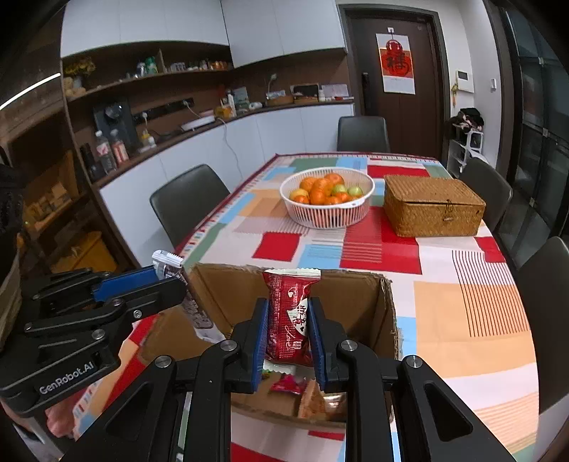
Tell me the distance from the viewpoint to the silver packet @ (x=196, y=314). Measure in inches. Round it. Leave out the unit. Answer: 6
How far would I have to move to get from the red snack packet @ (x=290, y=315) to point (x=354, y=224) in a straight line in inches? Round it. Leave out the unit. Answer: 18
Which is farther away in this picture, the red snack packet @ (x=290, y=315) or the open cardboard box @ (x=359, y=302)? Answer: open cardboard box
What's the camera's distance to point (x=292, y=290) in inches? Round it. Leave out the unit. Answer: 4
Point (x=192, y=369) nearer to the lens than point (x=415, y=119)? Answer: Yes
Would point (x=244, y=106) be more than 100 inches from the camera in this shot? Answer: No
